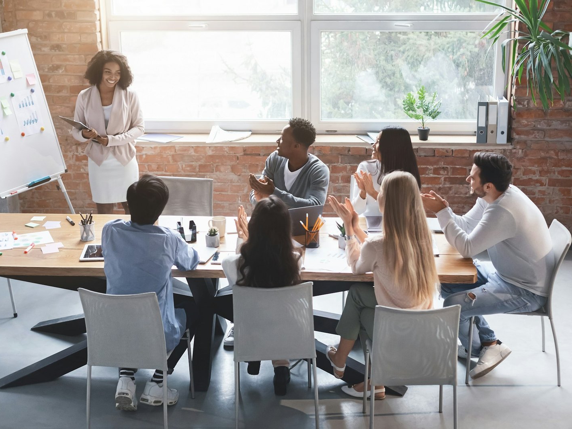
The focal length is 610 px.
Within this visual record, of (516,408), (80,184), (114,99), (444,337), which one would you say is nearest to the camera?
(444,337)

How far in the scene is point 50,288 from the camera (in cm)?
443

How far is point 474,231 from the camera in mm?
3024

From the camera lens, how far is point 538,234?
3023mm

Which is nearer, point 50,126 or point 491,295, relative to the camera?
point 491,295

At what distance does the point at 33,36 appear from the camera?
17.0ft

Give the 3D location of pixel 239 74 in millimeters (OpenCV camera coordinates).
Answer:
(-411, -1238, 5414)

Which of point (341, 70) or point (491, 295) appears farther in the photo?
point (341, 70)

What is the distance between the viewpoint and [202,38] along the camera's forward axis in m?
5.37

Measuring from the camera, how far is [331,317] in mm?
3451

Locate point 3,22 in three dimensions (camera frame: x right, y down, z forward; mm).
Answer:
(-2378, -1617, 5180)

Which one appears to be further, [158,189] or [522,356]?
[522,356]

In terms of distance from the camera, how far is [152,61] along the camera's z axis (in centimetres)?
544

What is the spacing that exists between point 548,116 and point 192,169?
3021 mm

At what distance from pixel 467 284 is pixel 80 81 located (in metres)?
3.67

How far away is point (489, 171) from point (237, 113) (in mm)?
2957

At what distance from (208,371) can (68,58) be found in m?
3.27

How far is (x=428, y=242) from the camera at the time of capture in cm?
269

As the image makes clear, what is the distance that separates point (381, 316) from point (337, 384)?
942 mm

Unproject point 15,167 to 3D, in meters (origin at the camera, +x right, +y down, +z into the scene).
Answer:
(-1.99, -0.34, 4.52)

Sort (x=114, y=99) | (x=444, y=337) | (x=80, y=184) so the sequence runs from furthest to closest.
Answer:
(x=80, y=184) → (x=114, y=99) → (x=444, y=337)

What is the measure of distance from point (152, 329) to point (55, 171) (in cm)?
273

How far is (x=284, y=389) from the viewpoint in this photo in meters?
3.14
